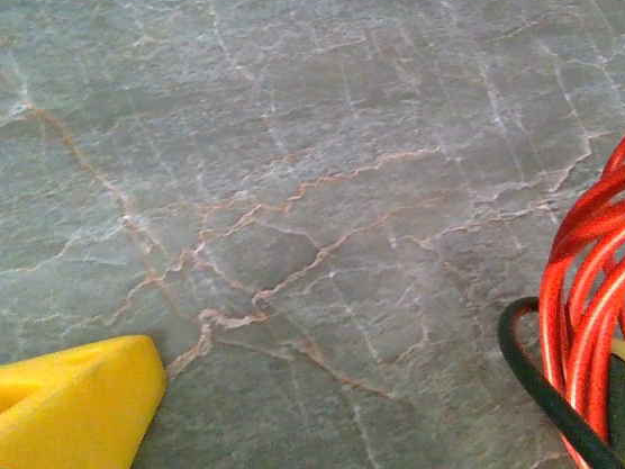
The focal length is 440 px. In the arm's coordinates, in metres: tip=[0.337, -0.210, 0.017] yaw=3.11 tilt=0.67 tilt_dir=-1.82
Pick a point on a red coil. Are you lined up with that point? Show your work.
Red coil: at (578, 361)
Spot straight below the gripper: (355, 359)
Error right in the image ≈ 0.040 m
Error up in the image ≈ 0.001 m
Image right, in the arm's axes = (cos(yaw), sin(yaw)) = (cos(3.11), sin(3.11)) = (-1.000, 0.032)
Image up, in the arm's axes = (-sin(yaw), cos(yaw)) = (-0.032, -1.000)
Move = error right × image right + error up × image up = 0.040 × (-1.000, 0.032) + 0.001 × (-0.032, -1.000) = (-0.040, 0.000) m
New position = tip + move = (0.337, -0.210) + (-0.040, 0.000) = (0.297, -0.210) m
Length of the move = √((-0.040)² + 0.000²) = 0.040 m
Lined up (within 0.02 m)? 0.040 ≥ 0.02, so no
